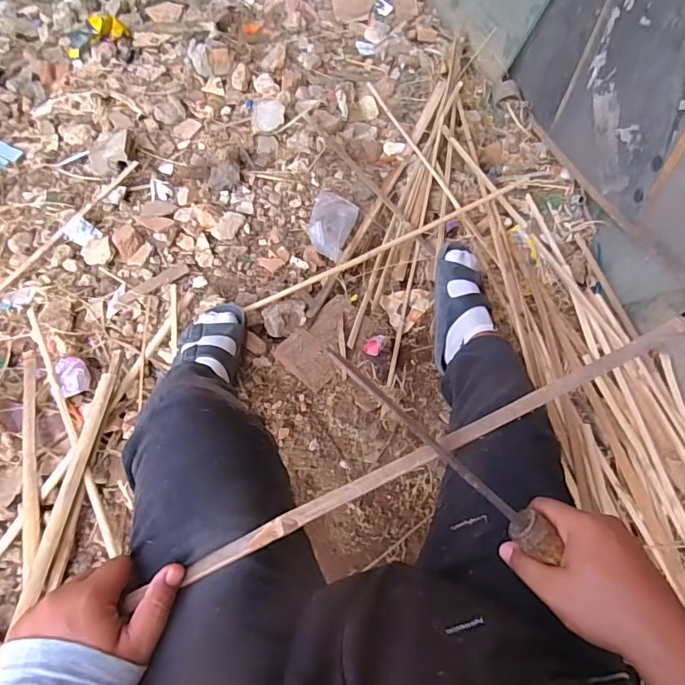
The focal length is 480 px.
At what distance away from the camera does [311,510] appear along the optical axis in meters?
0.402

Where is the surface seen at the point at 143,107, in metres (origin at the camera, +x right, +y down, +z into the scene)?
(-0.580, -0.684, 1.398)

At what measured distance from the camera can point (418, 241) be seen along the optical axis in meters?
1.073

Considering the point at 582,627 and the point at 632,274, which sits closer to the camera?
the point at 582,627

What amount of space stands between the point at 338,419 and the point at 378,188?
1.966 ft

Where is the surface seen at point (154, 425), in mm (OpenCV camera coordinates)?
(-184, 81, 468)

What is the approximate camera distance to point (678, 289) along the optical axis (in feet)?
2.681

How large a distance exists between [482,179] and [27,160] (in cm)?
120.3

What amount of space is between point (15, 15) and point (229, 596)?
2160 mm

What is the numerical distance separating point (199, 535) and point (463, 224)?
879 mm

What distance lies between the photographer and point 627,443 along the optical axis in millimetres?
797

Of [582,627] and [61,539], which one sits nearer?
[582,627]

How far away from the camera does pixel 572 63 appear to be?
3.633 ft

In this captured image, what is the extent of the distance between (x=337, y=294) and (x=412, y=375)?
0.237 metres

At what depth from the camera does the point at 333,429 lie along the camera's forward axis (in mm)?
876

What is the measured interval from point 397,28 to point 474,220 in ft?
3.074

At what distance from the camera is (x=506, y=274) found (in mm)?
961

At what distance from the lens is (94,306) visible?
1002 millimetres

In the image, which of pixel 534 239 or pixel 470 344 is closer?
pixel 470 344

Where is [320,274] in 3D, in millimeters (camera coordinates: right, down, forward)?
(-47, -149, 1052)

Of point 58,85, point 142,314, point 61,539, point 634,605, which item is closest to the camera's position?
point 634,605

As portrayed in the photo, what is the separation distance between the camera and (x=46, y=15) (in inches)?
66.27

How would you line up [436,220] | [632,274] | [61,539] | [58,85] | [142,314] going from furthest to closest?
[58,85] > [436,220] > [142,314] > [632,274] > [61,539]
